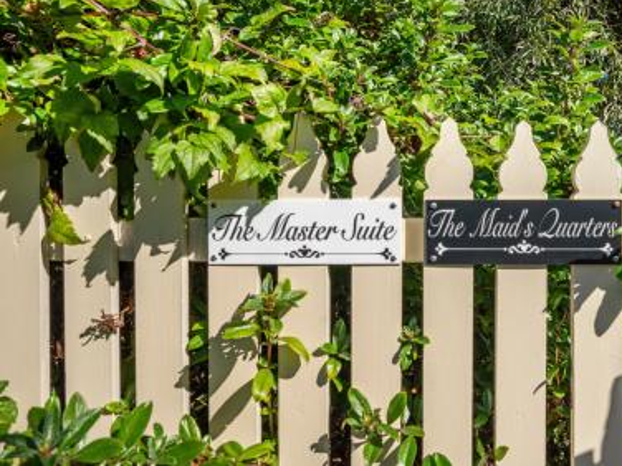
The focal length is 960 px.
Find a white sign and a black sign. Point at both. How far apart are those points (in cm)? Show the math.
White sign: pixel (305, 232), depth ≈ 142.3 cm
Black sign: pixel (521, 232), depth ≈ 142.1 cm
Gap in the image plane ≈ 32.1 cm
Depth gap = 142.3 - 142.1 = 0.2 cm
Distance = √(gap in the image plane² + depth gap²) = √(32.1² + 0.2²) = 32.1 cm
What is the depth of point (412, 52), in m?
1.760
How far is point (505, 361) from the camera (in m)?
1.443
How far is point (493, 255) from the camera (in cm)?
142.5
